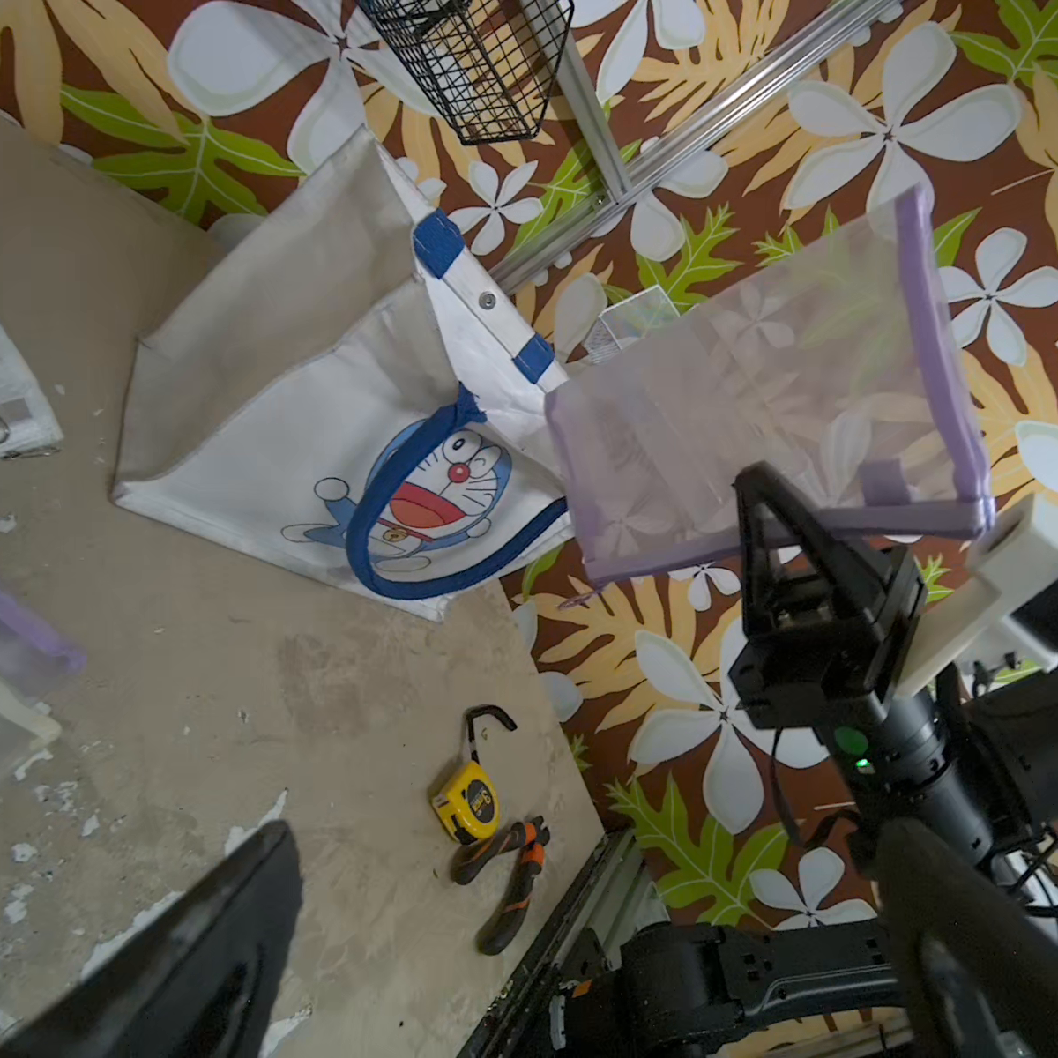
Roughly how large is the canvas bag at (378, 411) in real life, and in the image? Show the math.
Actual span: about 28.7 cm
Endpoints: (231, 548), (505, 295)
Span in the image = sqrt((505 - 231)^2 + (548 - 295)^2) = 373 px
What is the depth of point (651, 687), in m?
0.794
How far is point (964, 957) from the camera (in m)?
0.076
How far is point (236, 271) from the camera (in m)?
0.413
